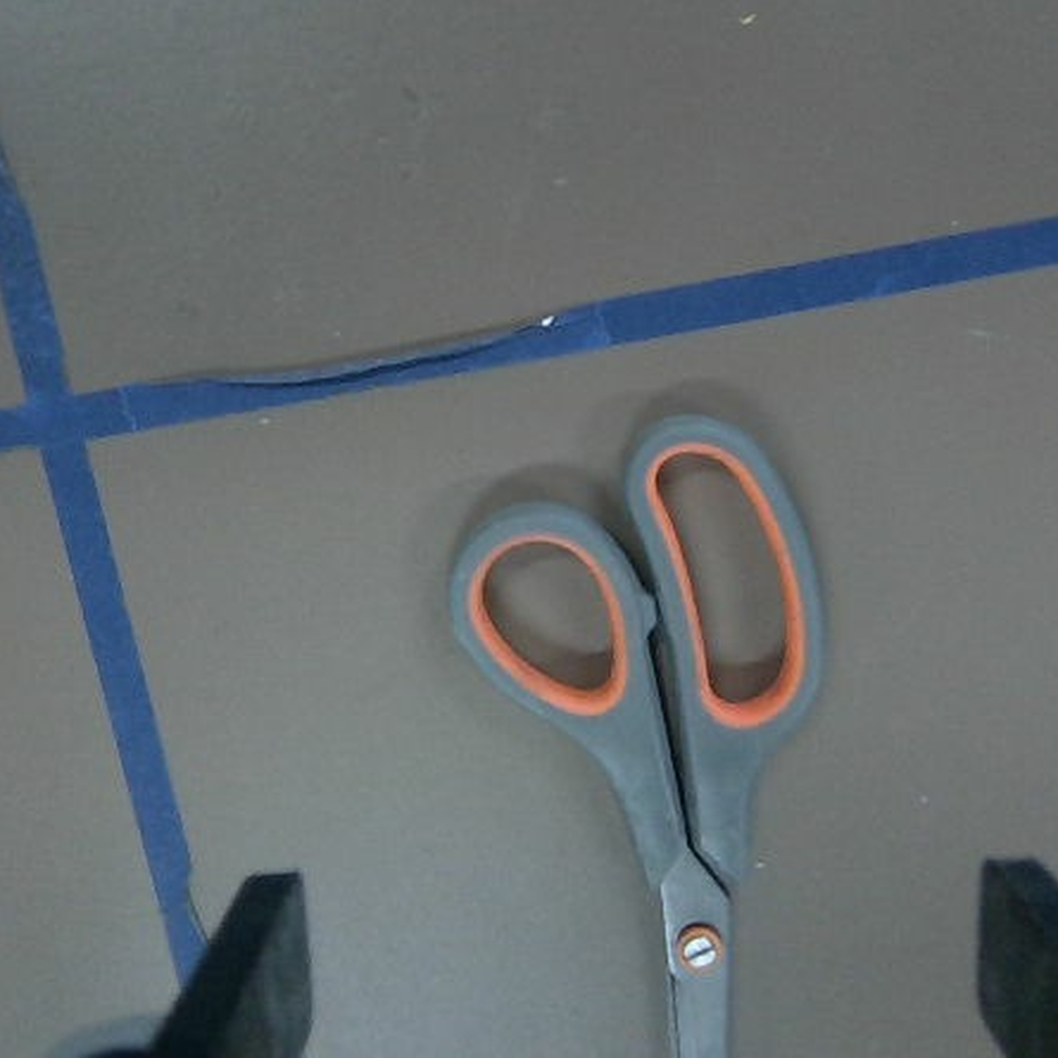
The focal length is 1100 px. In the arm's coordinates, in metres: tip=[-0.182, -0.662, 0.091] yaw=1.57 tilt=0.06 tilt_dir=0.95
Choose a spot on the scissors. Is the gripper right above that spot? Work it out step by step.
Scissors: at (674, 750)
Spot straight below the gripper: (595, 710)
Gap right in the picture ~ 0.018 m
Gap up in the picture ~ -0.012 m
Picture right, in the arm's axes = (cos(yaw), sin(yaw)) = (cos(1.57), sin(1.57)) = (0.001, 1.000)
Picture up, in the arm's axes = (-sin(yaw), cos(yaw)) = (-1.000, 0.001)
Move = gap right * picture right + gap up * picture up = 0.018 * (0.001, 1.000) + (-0.012) * (-1.000, 0.001) = (0.012, 0.018) m
Target = tip + move = (-0.182, -0.662) + (0.012, 0.018) = (-0.170, -0.644) m
Length of the move = sqrt(0.012**2 + 0.018**2) = 0.022 m
Lined up (within 0.02 m)? 0.022 >= 0.02, so no
